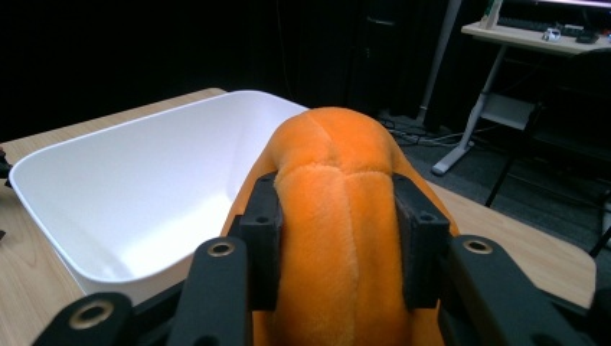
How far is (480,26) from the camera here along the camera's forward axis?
1.264m

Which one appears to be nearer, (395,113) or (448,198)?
(448,198)

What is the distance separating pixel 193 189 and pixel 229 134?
83mm

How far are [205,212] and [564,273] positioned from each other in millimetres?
452

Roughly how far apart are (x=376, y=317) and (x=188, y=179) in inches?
13.58

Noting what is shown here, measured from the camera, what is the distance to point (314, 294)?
0.241 feet

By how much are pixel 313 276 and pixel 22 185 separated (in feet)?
0.834

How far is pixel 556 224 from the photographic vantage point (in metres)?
1.406

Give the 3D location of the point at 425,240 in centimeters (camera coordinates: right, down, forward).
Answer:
(2.9, 1.6, 7.4)

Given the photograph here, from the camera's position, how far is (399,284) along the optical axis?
80 mm

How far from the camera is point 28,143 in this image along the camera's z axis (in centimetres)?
51.2

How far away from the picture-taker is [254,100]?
39.0 centimetres

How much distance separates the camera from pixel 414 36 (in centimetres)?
190.0

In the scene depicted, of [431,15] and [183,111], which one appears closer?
[183,111]

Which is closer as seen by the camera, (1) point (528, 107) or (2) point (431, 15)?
(1) point (528, 107)

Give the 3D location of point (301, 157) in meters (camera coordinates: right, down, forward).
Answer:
(-0.001, -0.004, 0.089)

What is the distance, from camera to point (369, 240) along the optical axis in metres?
0.079

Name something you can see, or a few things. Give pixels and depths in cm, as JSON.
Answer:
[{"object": "tub", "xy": [143, 188], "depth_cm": 33.7}]
